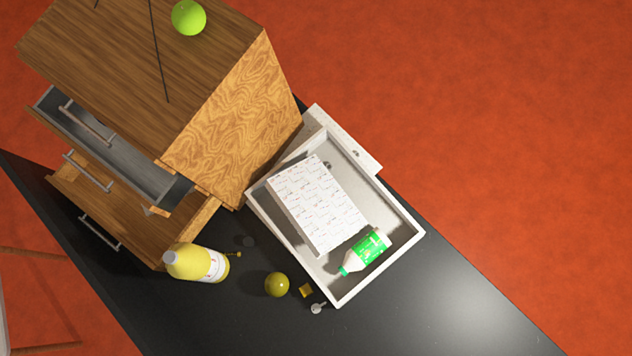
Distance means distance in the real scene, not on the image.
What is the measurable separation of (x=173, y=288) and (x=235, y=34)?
0.77 metres

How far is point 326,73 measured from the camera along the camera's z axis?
2274mm

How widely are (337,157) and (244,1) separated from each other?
134.6 centimetres

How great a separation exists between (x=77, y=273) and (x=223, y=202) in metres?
1.23

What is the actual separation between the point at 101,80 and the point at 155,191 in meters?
0.28

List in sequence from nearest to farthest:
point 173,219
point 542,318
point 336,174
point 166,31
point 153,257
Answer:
point 166,31 < point 153,257 < point 173,219 < point 336,174 < point 542,318

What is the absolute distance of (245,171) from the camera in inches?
51.16

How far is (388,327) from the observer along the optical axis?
4.259ft

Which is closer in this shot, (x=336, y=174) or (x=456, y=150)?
(x=336, y=174)

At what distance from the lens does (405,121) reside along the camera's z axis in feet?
7.11

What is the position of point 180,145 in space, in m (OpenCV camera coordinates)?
(-0.261, -0.062, 0.955)

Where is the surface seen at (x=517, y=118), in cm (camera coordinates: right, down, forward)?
(86.0, -25.4, 210.8)

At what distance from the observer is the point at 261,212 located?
4.402 ft

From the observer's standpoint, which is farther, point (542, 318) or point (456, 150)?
point (456, 150)

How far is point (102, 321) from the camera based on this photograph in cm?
212.0

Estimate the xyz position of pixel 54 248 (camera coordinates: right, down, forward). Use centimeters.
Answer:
(-118.1, 32.0, 223.0)

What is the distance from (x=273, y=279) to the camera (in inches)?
51.33

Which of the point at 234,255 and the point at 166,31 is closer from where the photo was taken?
the point at 166,31

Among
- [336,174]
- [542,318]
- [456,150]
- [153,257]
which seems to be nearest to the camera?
[153,257]

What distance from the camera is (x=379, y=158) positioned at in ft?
7.03

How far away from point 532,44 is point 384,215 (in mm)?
1313

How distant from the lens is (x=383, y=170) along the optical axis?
6.974 feet

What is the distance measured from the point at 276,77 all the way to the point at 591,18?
1.74 metres
